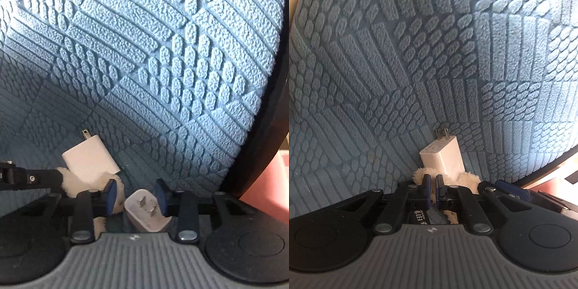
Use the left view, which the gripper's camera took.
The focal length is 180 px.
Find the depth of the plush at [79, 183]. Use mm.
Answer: About 182 mm
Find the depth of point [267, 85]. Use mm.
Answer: About 92 mm
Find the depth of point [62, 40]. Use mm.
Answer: About 111 mm
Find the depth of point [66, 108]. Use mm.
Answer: About 173 mm
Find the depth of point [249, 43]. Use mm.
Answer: About 77 mm
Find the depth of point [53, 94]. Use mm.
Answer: About 160 mm
